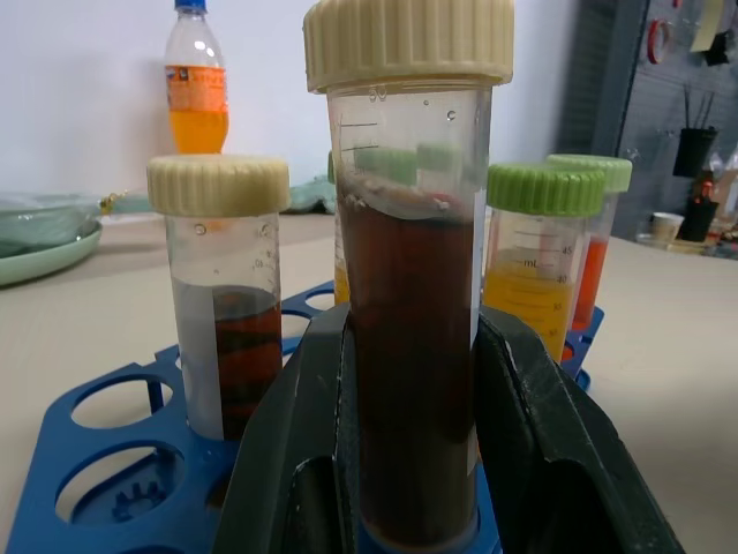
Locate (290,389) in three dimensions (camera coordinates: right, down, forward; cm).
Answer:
(-1.2, 1.6, 6.7)

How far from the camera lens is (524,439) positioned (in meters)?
0.061

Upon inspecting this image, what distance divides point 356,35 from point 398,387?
0.190 ft

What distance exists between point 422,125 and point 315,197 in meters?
0.612

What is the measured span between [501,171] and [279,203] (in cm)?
6.8

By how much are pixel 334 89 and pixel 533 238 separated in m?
0.089

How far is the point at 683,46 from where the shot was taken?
1033 millimetres

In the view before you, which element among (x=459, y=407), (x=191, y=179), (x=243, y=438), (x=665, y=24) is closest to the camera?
(x=243, y=438)

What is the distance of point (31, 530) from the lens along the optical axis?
94 millimetres

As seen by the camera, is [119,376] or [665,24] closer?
[119,376]

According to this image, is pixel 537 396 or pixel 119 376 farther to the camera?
pixel 119 376

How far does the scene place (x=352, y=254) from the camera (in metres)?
0.081

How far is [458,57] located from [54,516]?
123mm

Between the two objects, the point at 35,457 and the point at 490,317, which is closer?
the point at 490,317

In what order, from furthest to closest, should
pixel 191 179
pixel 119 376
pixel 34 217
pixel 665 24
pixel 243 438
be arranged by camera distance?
pixel 665 24 → pixel 34 217 → pixel 119 376 → pixel 191 179 → pixel 243 438

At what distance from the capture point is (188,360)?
129mm

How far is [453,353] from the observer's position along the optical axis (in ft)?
0.260

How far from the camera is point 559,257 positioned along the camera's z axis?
142mm

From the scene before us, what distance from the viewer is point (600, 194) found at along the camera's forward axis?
13.6cm

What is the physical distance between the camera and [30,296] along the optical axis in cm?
33.7

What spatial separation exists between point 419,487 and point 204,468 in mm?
62

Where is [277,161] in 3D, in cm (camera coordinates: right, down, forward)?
(-2.6, -3.2, 12.3)

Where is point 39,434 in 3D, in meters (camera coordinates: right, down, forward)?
(-0.093, 0.043, 0.124)
